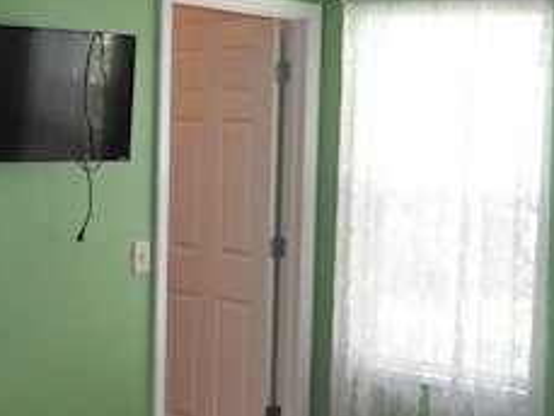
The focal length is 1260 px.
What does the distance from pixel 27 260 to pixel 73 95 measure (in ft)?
1.88

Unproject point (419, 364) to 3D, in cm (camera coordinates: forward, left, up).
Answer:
(493, -56, -62)

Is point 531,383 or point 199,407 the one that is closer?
point 531,383

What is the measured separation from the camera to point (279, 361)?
5.43 m

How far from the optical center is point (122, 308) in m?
4.66

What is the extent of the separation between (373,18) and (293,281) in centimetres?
115

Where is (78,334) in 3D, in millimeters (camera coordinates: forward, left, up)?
(4528, 692, -449)

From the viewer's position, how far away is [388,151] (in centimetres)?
498

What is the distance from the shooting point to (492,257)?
4.67 meters

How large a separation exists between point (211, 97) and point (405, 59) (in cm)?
102

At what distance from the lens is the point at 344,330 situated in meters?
5.16

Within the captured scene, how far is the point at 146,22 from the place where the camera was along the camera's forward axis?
183 inches

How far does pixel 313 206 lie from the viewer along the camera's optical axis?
17.5 ft

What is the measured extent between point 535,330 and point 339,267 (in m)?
0.93

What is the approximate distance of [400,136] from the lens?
4.93 meters

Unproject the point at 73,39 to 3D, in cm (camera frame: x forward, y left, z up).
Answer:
(426, 66, 55)

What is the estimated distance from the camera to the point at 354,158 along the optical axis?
5.09 meters

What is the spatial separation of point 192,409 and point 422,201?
62.5 inches

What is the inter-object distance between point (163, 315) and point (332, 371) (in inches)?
32.9

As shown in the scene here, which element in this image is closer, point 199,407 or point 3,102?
point 3,102
